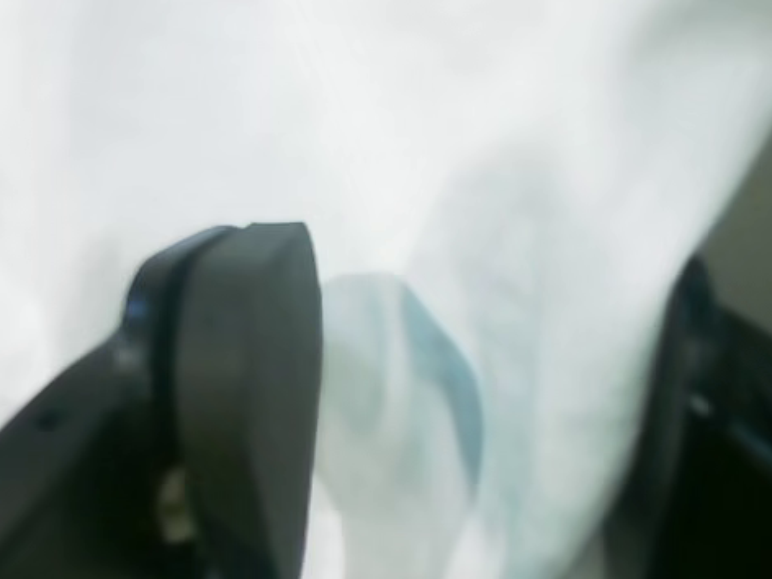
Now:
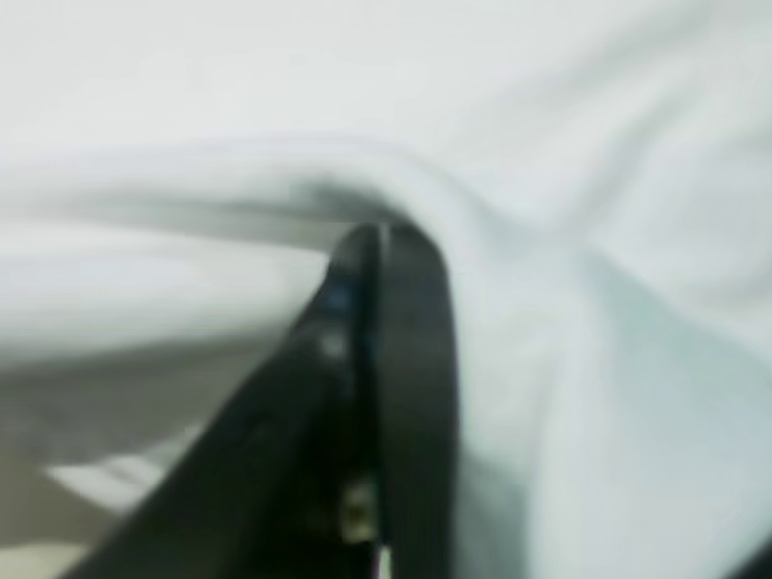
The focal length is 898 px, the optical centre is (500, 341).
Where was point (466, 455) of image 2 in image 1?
moved
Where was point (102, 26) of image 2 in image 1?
out of view
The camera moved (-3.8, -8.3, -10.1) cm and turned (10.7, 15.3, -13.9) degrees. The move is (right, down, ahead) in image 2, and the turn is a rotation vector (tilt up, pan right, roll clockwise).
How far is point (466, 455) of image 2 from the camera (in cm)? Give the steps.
In image 1: it moved, so can't triangulate
Depth by eye ≈ 9.4 cm
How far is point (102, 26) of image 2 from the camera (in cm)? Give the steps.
In image 1: out of view, so can't triangulate
Depth by eye ≈ 22.5 cm
